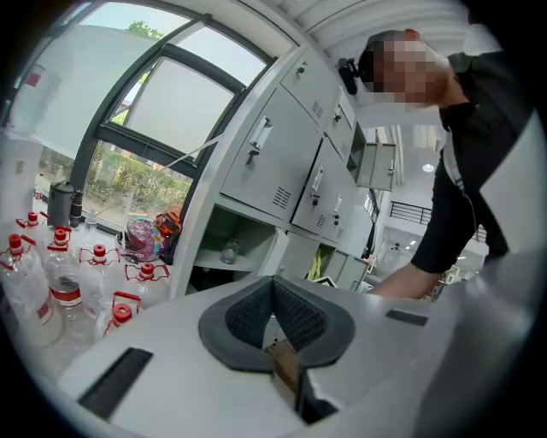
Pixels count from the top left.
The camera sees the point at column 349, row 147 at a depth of 0.69 metres.
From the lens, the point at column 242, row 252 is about 0.65 metres away.
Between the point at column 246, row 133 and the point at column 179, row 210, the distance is 0.85 metres.
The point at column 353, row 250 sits 0.92 metres from the camera.
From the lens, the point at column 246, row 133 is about 0.34 metres away.
